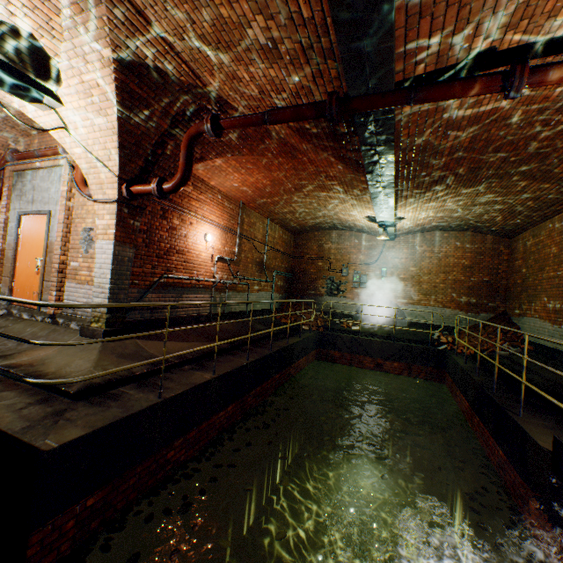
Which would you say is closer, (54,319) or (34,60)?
(34,60)

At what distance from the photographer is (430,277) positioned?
12367mm

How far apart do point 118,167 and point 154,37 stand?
2.14 metres

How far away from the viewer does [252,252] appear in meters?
10.8

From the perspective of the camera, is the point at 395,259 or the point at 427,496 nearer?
the point at 427,496

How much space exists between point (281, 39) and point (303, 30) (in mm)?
337

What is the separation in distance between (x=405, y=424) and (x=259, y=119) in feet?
36.2

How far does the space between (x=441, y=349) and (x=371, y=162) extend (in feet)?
25.1

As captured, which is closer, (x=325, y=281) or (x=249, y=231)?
(x=249, y=231)

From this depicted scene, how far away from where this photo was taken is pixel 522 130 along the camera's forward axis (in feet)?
16.1

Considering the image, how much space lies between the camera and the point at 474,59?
11.2 ft

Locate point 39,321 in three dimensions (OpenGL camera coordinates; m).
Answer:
(-5.25, -0.87, -6.09)

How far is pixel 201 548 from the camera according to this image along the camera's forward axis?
5.06 metres

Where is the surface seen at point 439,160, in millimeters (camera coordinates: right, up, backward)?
(3317, 2541, -5914)

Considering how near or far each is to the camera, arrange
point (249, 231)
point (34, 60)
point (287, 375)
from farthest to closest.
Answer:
point (249, 231) → point (287, 375) → point (34, 60)

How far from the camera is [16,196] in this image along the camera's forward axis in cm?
675

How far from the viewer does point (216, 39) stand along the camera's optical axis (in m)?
3.59

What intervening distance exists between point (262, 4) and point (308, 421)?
12.3m

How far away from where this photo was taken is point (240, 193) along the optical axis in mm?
8992

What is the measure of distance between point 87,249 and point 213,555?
21.6 ft

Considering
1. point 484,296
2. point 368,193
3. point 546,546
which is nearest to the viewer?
point 546,546

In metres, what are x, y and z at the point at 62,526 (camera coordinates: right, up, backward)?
(-2.17, -2.43, -2.80)

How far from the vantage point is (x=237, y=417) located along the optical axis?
5973 millimetres
